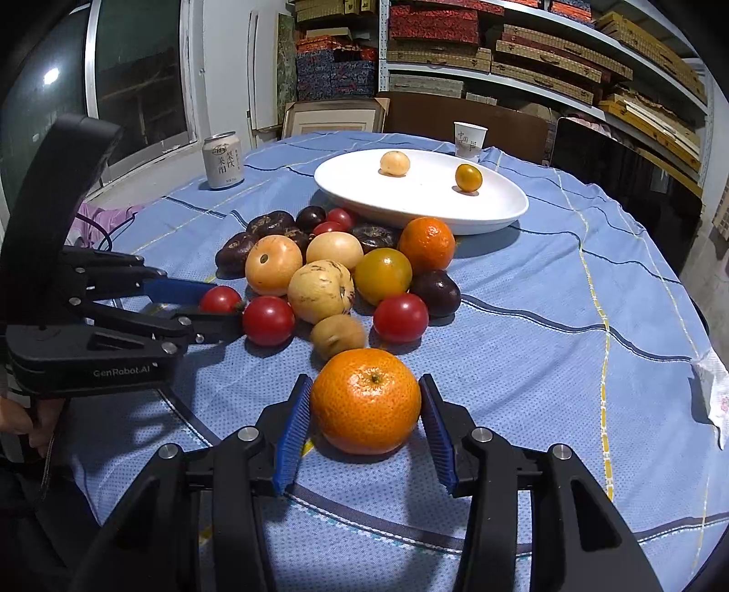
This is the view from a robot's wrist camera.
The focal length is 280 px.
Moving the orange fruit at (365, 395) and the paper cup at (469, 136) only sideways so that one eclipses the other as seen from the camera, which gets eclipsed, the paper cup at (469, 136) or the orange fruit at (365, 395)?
the paper cup
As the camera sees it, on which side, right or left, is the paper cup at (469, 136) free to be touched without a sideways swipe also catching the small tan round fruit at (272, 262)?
right
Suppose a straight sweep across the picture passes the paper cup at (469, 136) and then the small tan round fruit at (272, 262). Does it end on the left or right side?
left
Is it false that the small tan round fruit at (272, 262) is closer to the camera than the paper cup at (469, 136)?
no
